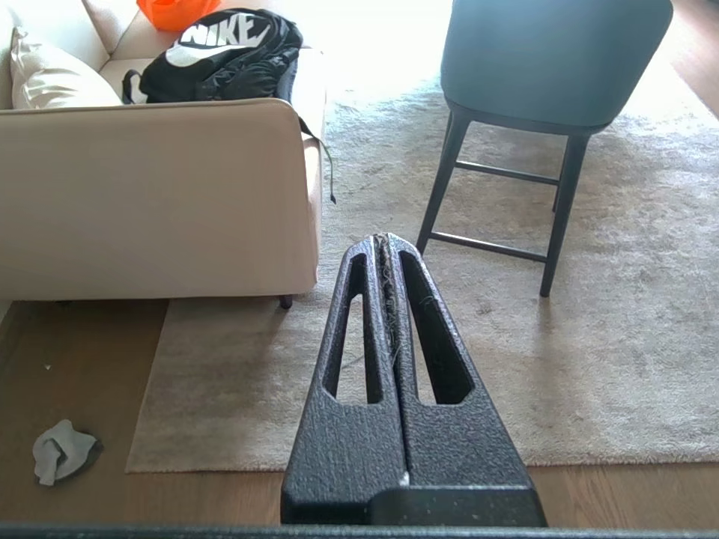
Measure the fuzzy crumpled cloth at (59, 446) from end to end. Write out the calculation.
True size ≈ 11.3 cm
Edges: (49, 428), (74, 473)
Size in pixels = √((74 - 49)² + (473 - 428)²) = 51 px
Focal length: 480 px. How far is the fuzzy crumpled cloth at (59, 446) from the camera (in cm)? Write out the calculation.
Depth = focal length · true size / size in pixels = 480 · 11.3 / 51 = 106.4 cm
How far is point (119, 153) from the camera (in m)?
0.864
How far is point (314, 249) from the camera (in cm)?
110.5
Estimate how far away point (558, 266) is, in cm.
139.8
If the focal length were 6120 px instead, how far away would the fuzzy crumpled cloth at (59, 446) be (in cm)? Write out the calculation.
Depth = focal length · true size / size in pixels = 6120 · 11.3 / 51 = 1356.0 cm
